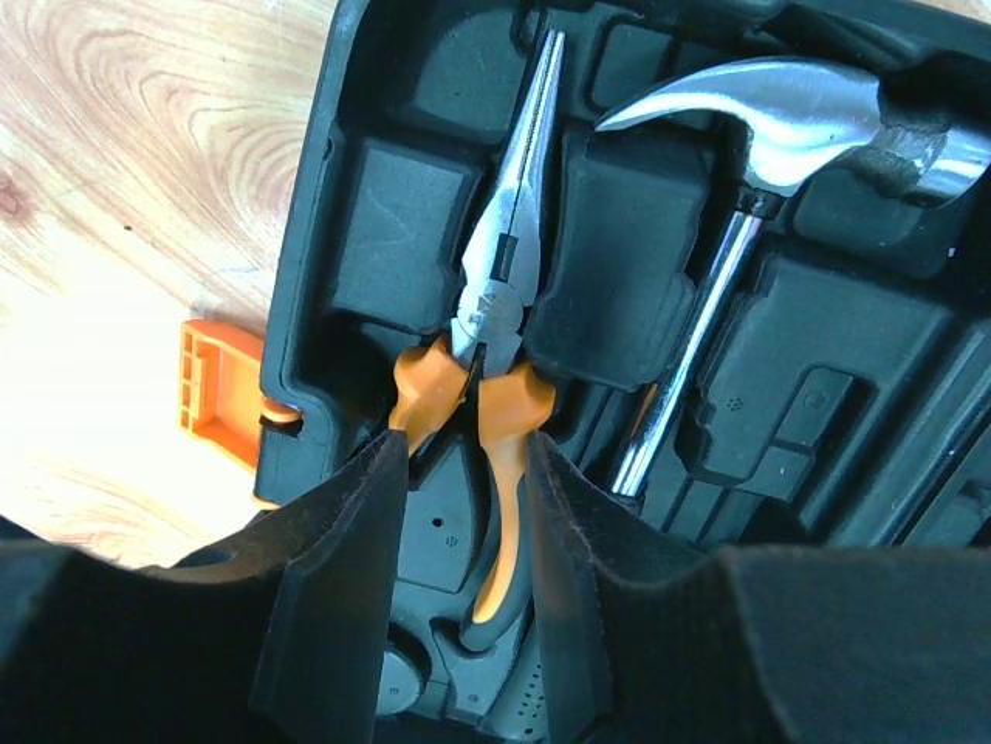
Operator: A hand sweeping in sideways from the right side of the frame would come level with which one first, the steel hammer at column 774, row 124 or the orange-handled pliers at column 504, row 264?
(1) the steel hammer (2) the orange-handled pliers
Robot: (1)
Operator: Which side of the steel hammer at column 774, row 124, left or right from the camera's view, can a gripper come in from sideways with no risk of bumping the orange-handled pliers at column 504, row 264?
(1) left (2) right
Robot: (2)
